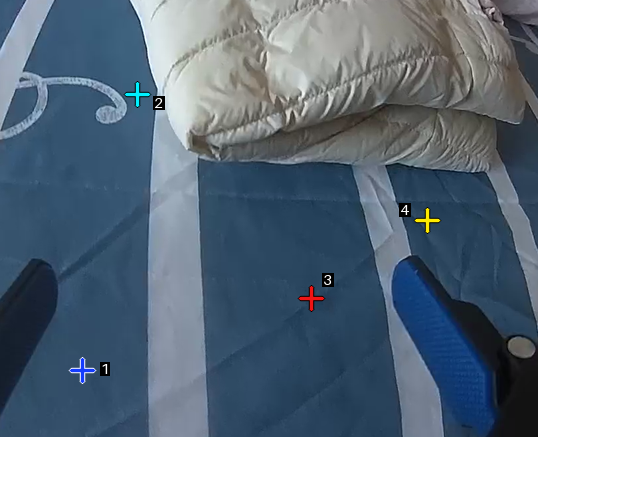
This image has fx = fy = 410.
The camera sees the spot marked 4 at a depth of 272 mm.
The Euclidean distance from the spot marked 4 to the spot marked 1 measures 233 mm.
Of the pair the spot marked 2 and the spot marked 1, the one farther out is the spot marked 2.
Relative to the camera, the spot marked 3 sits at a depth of 226 mm.
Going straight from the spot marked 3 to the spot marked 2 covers 178 mm.
